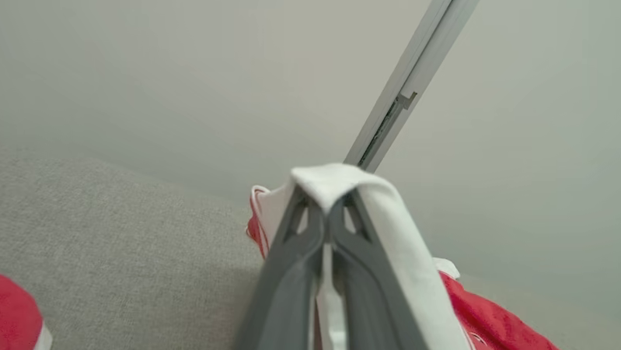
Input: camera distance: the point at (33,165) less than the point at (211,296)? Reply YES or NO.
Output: NO
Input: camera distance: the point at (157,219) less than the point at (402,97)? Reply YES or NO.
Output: YES
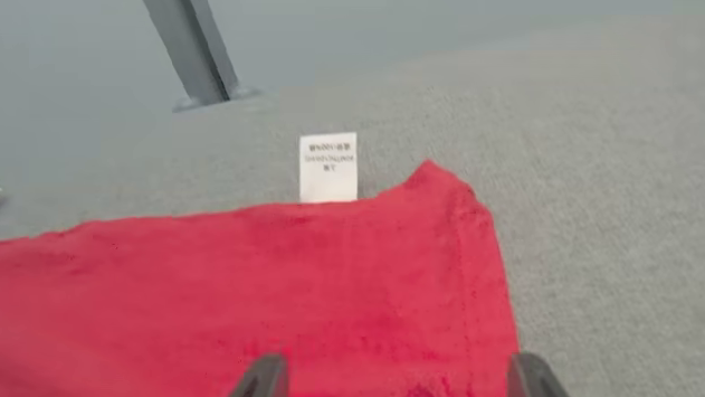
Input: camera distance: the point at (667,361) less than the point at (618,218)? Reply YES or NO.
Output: YES
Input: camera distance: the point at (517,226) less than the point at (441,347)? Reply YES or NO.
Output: NO
